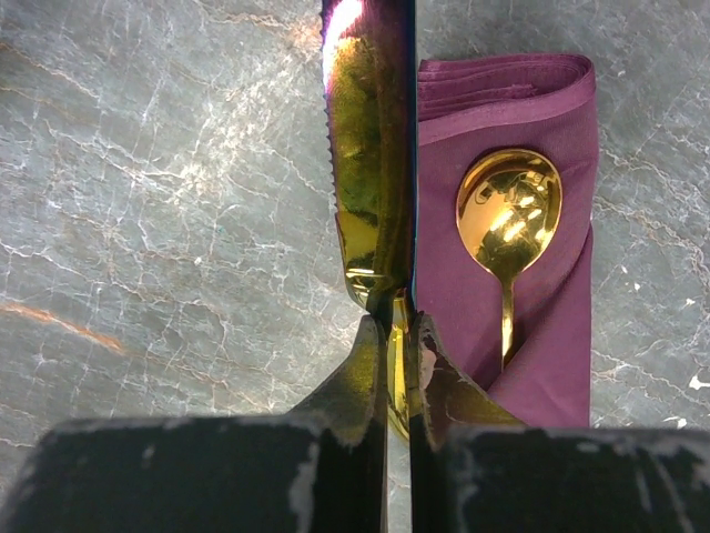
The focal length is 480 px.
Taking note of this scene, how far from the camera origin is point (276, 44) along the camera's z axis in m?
0.179

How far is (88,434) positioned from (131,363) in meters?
0.228

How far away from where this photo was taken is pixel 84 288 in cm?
22.8

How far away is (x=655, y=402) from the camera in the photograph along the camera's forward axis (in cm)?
21.9

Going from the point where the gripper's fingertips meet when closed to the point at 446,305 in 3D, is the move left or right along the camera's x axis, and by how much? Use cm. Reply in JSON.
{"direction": "right", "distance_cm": 2.5}

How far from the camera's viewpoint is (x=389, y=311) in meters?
0.131

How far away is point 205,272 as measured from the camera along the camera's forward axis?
218mm

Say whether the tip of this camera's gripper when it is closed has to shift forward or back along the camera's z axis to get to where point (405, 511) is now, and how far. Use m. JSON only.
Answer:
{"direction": "back", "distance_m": 0.049}

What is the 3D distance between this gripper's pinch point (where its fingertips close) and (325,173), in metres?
0.077

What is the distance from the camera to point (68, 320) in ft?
0.774

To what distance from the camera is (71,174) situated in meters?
0.208

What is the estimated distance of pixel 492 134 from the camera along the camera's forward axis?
6.86 inches

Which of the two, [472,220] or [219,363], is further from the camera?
[219,363]

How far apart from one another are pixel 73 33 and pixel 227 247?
9.4 centimetres

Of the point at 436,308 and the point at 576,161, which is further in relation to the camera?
the point at 436,308

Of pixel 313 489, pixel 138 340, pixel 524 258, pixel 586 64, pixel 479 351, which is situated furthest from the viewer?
pixel 138 340

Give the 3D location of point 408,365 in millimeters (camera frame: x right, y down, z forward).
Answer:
(12, 22, 103)

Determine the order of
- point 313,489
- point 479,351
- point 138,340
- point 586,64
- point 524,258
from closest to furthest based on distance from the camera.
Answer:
point 313,489, point 586,64, point 524,258, point 479,351, point 138,340

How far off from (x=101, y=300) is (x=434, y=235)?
0.154 meters

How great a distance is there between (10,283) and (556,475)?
0.859 feet

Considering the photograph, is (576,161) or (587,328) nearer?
(576,161)

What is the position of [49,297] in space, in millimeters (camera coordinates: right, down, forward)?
(-138, 14, 232)

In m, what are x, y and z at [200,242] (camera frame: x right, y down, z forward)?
(-0.065, -0.010, 0.213)

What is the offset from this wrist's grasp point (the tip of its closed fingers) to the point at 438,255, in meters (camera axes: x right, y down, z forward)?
(0.020, -0.023, 0.045)

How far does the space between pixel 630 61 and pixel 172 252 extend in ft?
0.653

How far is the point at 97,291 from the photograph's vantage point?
22.8cm

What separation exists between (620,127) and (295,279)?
0.147m
